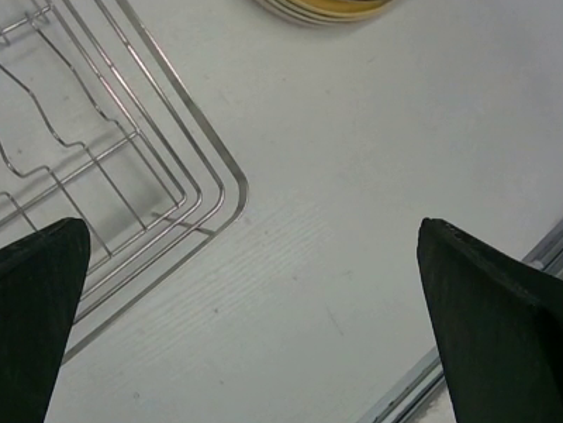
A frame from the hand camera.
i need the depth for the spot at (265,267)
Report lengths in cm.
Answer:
47.2
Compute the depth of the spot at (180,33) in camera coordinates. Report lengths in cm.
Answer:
44.4
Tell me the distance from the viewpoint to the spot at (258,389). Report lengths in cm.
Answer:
46.6
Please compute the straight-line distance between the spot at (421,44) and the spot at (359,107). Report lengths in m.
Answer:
0.108
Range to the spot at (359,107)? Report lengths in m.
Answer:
0.520
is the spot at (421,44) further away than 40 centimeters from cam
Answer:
yes
